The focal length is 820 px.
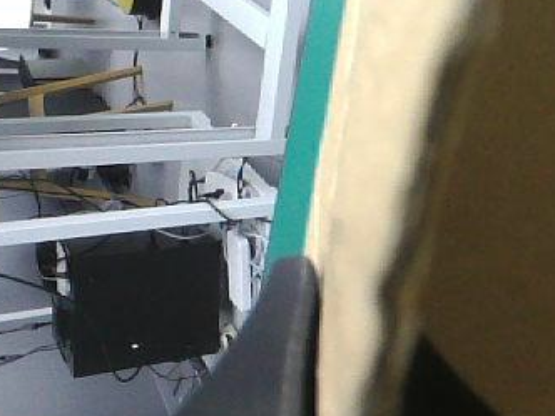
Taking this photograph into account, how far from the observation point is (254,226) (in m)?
2.65

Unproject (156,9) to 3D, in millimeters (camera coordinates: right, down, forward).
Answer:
(-563, -919, 3772)

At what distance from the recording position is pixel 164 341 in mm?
2780

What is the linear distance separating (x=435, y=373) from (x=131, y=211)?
93.96 inches

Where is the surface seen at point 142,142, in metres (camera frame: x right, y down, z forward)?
(-0.378, -0.185, 2.344)

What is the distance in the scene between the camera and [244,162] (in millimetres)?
2821

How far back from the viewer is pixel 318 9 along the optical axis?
0.51 m

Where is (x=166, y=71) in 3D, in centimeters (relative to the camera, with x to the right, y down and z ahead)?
(-54.4, -66.9, 401.4)

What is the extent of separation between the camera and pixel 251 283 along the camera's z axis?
2685mm

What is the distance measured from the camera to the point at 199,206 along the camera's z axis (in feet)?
8.28

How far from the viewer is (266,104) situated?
98.92 inches

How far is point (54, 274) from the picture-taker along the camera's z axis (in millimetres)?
2670

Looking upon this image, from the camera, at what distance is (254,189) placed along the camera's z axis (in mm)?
2705
